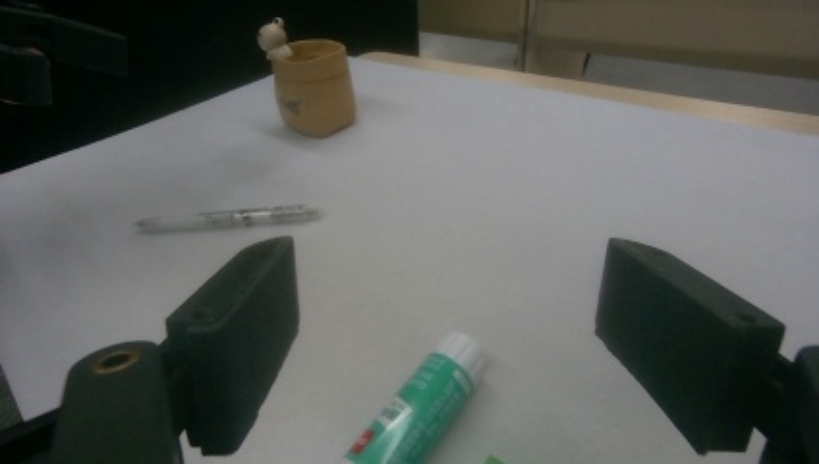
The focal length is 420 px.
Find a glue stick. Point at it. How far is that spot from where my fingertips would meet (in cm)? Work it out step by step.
Where the fingertips would meet: at (441, 256), depth ≈ 11.2 cm
Glue stick: at (420, 401), depth ≈ 16.5 cm
Ahead = object depth - fingertip depth = 16.5 - 11.2 = 5.3 cm
Right of the fingertips ≈ -0.4 cm
Down from the fingertips ≈ 6.0 cm
Straight-line distance = √(ahead² + right² + down²) = √(5.3² + (-0.4)² + 6.0²) = 8.0 cm
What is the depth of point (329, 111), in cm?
41.4
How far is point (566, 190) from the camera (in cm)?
31.4
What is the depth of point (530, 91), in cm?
46.8
